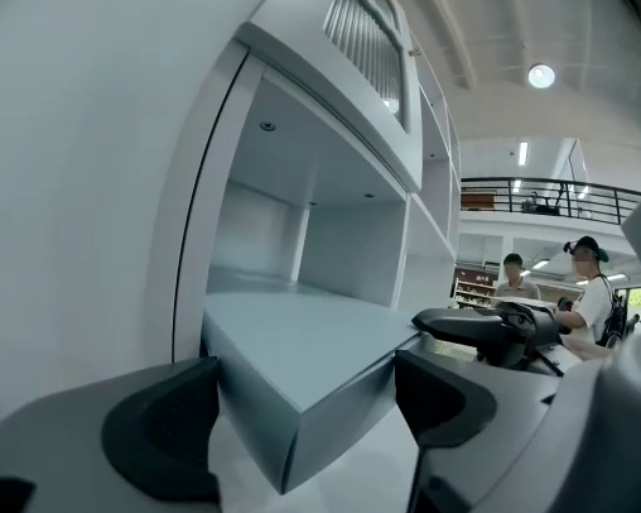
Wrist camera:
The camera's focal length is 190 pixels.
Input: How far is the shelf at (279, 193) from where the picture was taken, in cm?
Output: ~37.0 cm.
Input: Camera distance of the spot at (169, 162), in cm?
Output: ~7.6 cm.
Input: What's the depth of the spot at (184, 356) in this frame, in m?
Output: ~0.088 m.
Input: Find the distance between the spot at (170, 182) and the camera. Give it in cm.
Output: ~7.8 cm.
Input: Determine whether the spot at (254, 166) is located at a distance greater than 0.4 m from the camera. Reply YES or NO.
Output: NO.
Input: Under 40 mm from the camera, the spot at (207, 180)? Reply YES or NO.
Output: NO.
